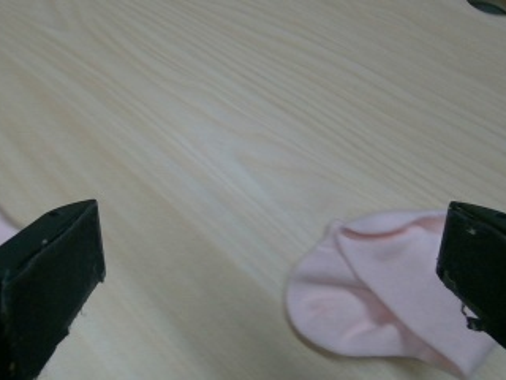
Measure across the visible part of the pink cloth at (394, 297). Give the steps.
True span ~ 8.2 cm
Edges: (383, 356), (411, 213)
Span in the image = sqrt((411 - 383)**2 + (356 - 213)**2) = 146 px
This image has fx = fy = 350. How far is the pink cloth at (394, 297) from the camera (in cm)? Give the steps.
Depth = focal length * true span / span in the image = 350 * 8.2 / 146 = 19.7 cm
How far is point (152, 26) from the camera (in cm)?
29.3
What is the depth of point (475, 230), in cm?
7.5
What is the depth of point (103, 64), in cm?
27.1
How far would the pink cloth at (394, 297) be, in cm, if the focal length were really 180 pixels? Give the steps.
Depth = focal length * true span / span in the image = 180 * 8.2 / 146 = 10.1 cm
